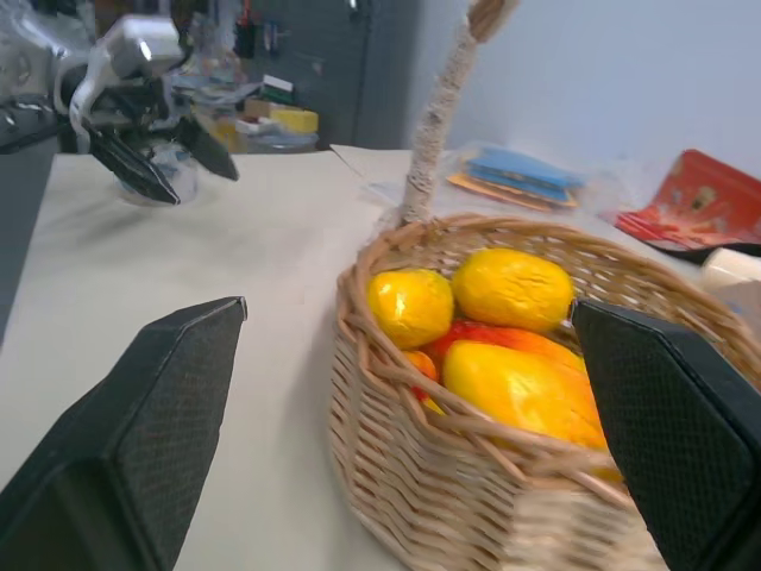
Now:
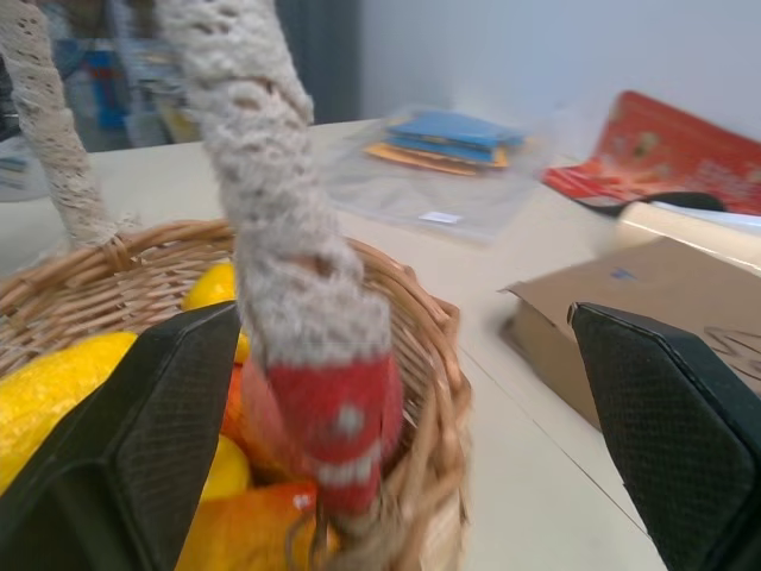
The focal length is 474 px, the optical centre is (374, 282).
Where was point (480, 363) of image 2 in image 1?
hidden
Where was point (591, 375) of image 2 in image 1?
on the gripper
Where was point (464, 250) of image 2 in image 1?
hidden
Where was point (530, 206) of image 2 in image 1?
hidden
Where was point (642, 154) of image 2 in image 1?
[700, 206]
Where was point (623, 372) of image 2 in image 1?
on the gripper
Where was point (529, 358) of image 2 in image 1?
hidden
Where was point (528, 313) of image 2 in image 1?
hidden
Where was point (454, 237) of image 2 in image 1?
hidden
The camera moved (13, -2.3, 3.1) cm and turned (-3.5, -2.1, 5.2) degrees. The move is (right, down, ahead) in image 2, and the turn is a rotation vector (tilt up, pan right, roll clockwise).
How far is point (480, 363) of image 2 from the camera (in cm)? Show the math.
Same point in image 1: hidden, so can't triangulate
Depth ≈ 31.7 cm
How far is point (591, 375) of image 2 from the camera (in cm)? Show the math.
Same point in image 1: it moves with the camera, so can't triangulate
Depth ≈ 9.4 cm
